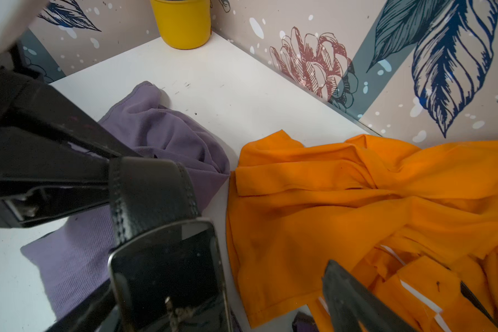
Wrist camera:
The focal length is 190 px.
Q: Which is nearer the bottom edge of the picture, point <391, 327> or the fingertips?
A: point <391, 327>
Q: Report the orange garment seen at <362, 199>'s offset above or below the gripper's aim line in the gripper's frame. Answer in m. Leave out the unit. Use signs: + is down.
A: 0.083
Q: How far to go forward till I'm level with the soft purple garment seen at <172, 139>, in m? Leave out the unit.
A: 0.244
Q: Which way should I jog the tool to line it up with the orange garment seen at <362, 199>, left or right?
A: right
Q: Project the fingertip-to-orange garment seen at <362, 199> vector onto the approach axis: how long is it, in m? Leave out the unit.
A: 0.168
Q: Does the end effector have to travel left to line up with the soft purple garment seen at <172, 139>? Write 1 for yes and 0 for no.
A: 1
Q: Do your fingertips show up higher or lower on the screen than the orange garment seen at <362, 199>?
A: lower
